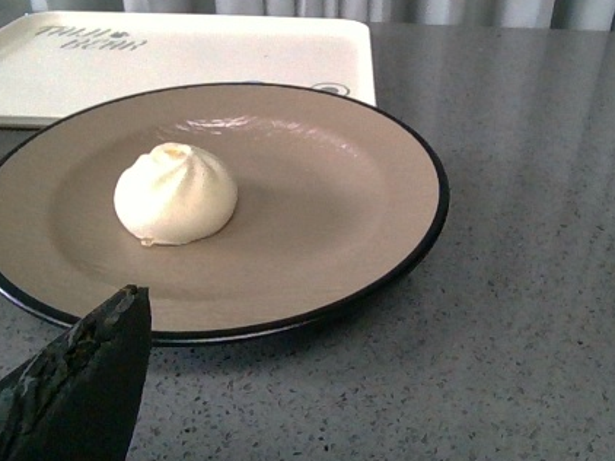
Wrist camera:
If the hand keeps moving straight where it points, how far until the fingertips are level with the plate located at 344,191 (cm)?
19.7
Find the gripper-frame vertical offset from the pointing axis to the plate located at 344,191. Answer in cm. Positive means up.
-10.0
